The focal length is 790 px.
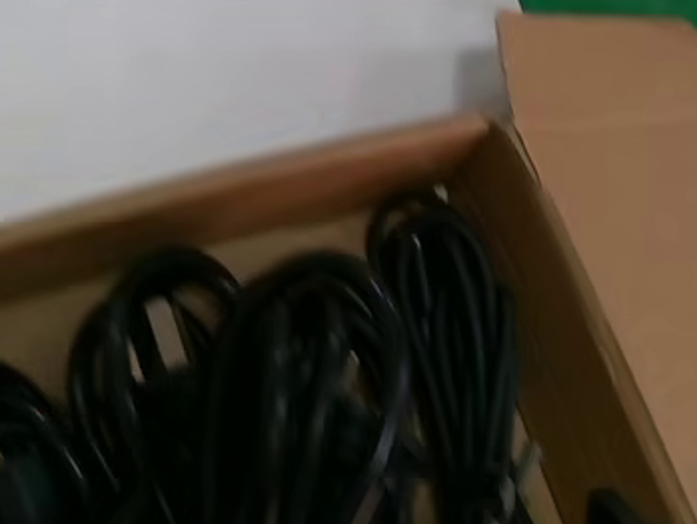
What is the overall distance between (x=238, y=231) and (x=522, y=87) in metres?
0.111

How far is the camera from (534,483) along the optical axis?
269 millimetres

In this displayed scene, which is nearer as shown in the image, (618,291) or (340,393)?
(340,393)

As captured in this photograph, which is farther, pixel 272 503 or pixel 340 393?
pixel 340 393

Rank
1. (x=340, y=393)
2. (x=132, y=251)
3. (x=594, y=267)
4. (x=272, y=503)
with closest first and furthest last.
(x=272, y=503) < (x=340, y=393) < (x=132, y=251) < (x=594, y=267)

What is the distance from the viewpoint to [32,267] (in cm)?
21.7

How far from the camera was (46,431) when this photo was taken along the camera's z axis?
0.212m

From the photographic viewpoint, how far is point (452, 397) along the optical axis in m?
0.244

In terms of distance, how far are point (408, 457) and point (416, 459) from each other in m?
0.014

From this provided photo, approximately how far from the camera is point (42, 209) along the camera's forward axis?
0.810 ft

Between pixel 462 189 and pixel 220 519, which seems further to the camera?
pixel 462 189

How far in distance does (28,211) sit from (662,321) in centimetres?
21.7

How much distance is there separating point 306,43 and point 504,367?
0.139 m

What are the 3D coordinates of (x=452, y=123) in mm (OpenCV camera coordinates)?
(33, -44, 244)

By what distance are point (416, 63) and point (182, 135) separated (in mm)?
98

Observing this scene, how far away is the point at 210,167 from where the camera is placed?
0.875ft

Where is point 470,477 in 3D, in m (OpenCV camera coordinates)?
(0.036, 0.063, 0.238)

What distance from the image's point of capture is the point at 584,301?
0.237 meters

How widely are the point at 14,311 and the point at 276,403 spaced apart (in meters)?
0.095

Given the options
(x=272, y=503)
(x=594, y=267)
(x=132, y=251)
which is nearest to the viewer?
(x=272, y=503)

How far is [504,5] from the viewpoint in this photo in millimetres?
327

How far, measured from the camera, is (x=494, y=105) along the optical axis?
310mm

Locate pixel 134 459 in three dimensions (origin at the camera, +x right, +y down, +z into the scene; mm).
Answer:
(-55, 50, 204)
